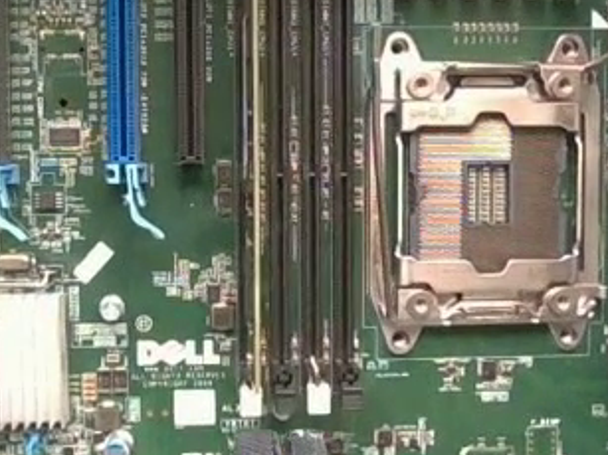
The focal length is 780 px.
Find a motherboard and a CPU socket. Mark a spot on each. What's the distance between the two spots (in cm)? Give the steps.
Motherboard: pixel (212, 275), depth ~ 25.0 cm
CPU socket: pixel (482, 151), depth ~ 24.9 cm
Offset in the image plane ~ 9.5 cm
Depth offset = 25.0 - 24.9 = 0.1 cm
Straight-line distance = sqrt(offset in the image plane**2 + depth offset**2) = sqrt(9.5**2 + 0.1**2) = 9.5 cm
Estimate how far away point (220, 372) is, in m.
0.252
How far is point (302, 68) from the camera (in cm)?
24.8
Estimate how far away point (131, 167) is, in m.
0.235
